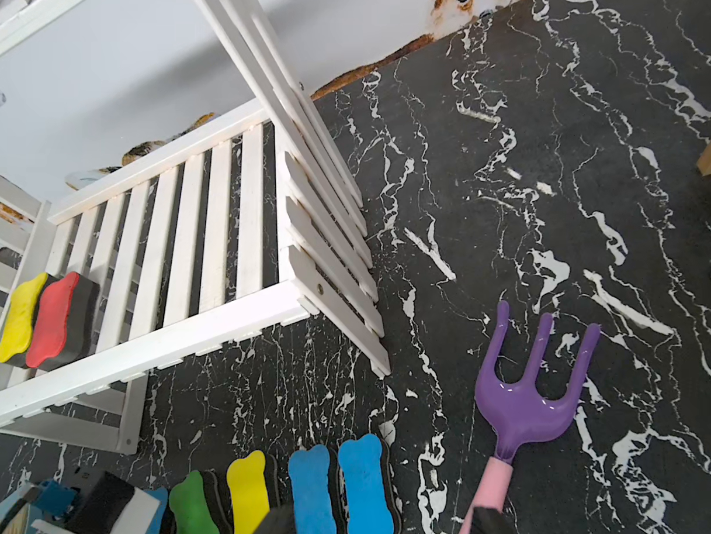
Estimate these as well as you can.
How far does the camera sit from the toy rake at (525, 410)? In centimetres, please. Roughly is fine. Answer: Looks like 27 centimetres.
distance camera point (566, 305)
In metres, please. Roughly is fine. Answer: Estimated at 0.31 metres.
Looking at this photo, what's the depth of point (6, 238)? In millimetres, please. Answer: Roughly 387 millimetres.
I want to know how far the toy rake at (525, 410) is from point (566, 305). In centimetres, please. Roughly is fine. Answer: Best guess: 9 centimetres.
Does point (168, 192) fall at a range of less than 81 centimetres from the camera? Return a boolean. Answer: True
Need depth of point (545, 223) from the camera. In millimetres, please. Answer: About 346 millimetres from the camera.
